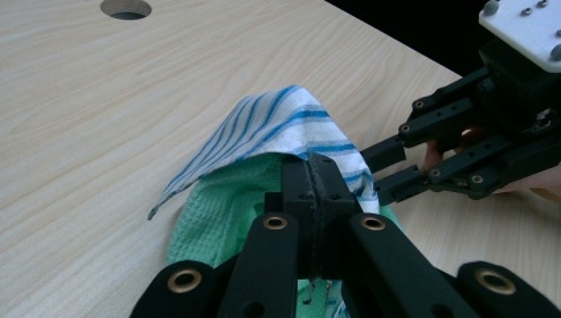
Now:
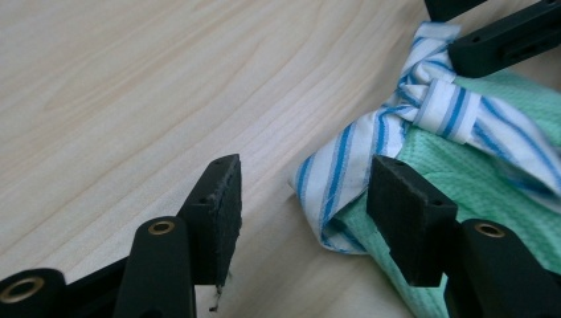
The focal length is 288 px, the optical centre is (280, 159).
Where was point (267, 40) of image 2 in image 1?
[189, 96]
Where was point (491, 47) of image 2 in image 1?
moved
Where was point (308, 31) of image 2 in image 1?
[219, 92]
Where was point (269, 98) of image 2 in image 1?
[186, 133]
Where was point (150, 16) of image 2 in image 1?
[103, 75]
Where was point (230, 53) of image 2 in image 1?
[162, 103]
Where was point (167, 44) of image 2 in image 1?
[115, 94]
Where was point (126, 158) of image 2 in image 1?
[75, 167]
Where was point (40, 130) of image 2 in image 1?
[6, 147]
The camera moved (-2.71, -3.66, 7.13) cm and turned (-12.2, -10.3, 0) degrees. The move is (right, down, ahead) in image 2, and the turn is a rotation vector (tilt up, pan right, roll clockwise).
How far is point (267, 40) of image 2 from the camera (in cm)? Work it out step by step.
Same point in image 1: (189, 96)
Lens distortion: small
With the camera's turn undone = (189, 96) rotated by (12.2, 10.3, 0) degrees = (239, 32)
Parallax in x = 239 - 267 = -28 px
Pixels from centre = 239 - 280 = -41 px
Depth = (focal length * move right - pixels from centre * move ahead) / parallax = (288 * (-2.71) - (-41) * 7.13) / (-28) = (-780.48 - (-292.33)) / (-28) = -488.15 / (-28) = 17.4 cm
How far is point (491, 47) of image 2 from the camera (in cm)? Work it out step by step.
Same point in image 1: it moved, so can't triangulate
Estimated depth: about 12.9 cm
